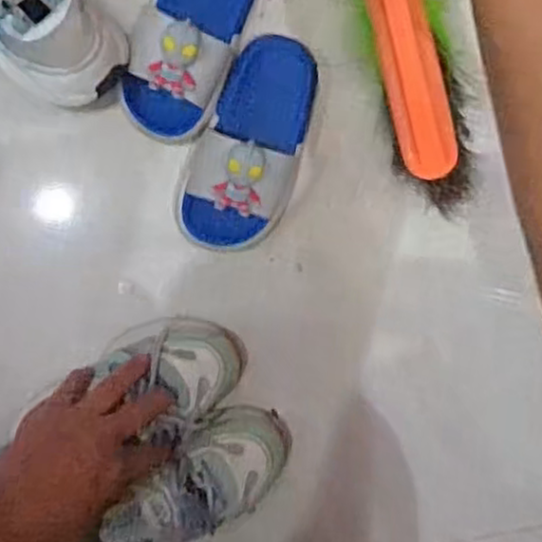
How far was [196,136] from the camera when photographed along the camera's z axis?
1.793ft

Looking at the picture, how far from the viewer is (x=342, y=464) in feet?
1.97

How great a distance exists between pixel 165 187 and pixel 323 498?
280 mm

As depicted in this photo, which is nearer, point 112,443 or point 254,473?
point 112,443

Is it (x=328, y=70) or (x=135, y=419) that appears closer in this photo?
(x=135, y=419)

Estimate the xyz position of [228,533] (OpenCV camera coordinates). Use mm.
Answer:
(-34, 206, 587)

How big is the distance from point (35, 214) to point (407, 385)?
1.075 ft

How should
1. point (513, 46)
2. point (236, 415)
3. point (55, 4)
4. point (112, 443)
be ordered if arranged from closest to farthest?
point (513, 46) → point (112, 443) → point (55, 4) → point (236, 415)

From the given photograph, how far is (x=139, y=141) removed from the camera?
1.815ft

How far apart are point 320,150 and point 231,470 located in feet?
0.83

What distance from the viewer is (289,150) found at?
55.7 centimetres

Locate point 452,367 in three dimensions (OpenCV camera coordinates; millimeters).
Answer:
(145, 76, 590)

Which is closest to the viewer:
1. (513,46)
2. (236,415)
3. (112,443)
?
(513,46)

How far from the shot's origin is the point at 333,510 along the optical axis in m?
0.60

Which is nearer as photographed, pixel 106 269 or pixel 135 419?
pixel 135 419

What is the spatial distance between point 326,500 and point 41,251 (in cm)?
30.3

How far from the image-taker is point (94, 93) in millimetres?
515

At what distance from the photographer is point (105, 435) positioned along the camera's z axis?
0.46 metres

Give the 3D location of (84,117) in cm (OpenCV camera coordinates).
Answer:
(-14.6, -12.0, 55.0)

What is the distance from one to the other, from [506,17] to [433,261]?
319mm

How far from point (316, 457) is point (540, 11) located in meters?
0.41

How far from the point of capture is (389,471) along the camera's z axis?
599 millimetres

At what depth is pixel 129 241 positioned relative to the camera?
22.39 inches
